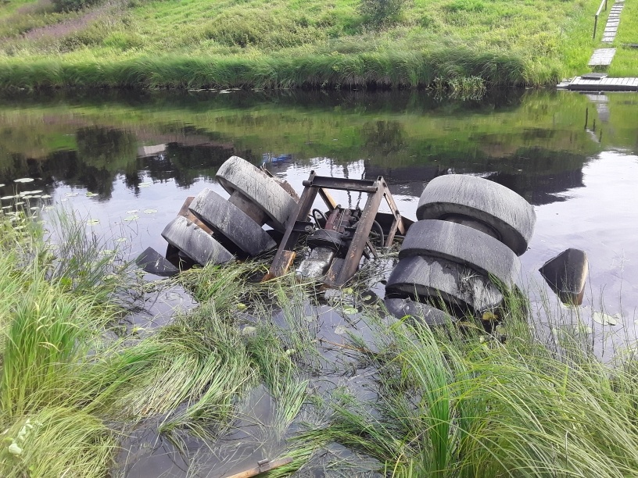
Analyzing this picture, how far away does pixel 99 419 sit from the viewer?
9.84 feet

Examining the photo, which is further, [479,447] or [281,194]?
[281,194]

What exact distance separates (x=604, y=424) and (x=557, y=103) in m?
14.6

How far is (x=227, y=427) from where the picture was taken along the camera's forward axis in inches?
124

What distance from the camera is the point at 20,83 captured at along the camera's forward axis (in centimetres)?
2162

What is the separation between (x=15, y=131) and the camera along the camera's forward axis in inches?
551

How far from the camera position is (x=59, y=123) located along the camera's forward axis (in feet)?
49.6

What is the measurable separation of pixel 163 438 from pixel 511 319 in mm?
2273

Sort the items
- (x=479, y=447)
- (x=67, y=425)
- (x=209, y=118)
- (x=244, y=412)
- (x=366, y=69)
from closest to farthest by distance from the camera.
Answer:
1. (x=479, y=447)
2. (x=67, y=425)
3. (x=244, y=412)
4. (x=209, y=118)
5. (x=366, y=69)

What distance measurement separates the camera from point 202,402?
320 centimetres

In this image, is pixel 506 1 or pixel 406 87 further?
pixel 506 1

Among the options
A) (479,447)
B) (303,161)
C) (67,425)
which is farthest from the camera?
(303,161)

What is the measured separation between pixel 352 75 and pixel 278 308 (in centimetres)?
1518

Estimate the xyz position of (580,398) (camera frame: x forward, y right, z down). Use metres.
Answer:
(2.14, 1.03, 0.63)

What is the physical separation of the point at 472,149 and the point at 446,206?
6.26 m

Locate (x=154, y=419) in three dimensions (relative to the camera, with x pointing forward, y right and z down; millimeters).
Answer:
(3186, -962, 1059)

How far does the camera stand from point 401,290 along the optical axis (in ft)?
14.2

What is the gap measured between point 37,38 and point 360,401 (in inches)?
1186

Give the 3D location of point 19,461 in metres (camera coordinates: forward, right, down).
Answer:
(2.38, -1.31, 0.97)

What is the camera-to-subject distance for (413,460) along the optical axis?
251 cm

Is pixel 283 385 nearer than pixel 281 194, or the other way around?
pixel 283 385

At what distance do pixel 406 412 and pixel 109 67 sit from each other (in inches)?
850

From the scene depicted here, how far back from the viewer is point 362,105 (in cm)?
1627
